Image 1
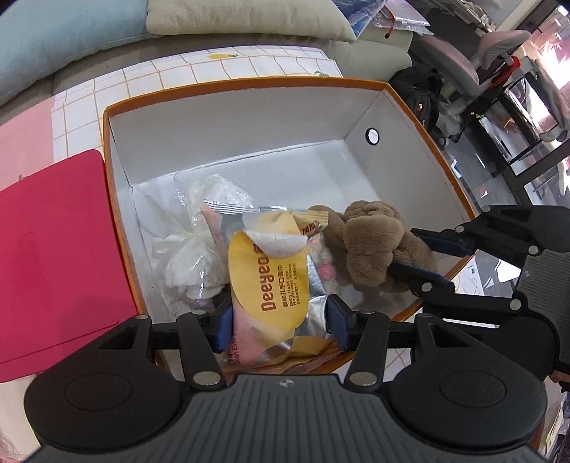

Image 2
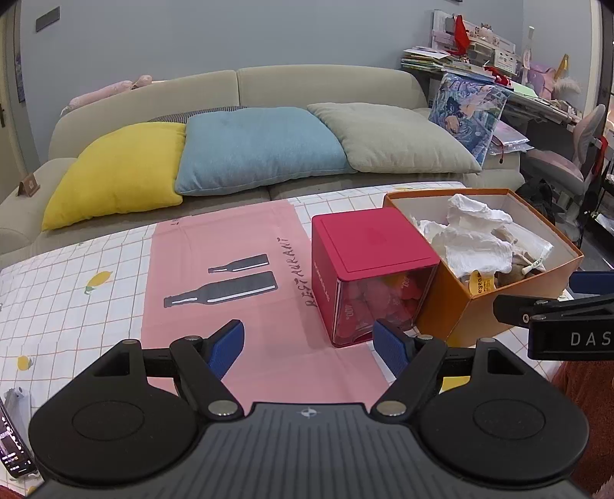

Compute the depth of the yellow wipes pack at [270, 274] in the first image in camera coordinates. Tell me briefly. I'd say 13.2 cm.
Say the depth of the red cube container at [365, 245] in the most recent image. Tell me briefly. About 30.0 cm.
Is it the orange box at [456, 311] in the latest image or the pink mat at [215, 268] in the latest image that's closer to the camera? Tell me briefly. Going with the orange box.
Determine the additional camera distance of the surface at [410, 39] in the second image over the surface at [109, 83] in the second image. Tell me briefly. Close to 27.0 cm.
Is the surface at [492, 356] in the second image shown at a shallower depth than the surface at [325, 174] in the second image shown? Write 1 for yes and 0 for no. 1
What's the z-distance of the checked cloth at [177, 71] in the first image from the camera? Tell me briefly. Looks like 30.6 cm.
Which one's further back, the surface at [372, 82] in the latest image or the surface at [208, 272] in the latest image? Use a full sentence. The surface at [372, 82] in the latest image, it's more distant.
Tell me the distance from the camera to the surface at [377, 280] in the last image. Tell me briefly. It's about 28.2 cm away.
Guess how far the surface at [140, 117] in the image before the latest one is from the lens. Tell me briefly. Depth: 16.1 cm.
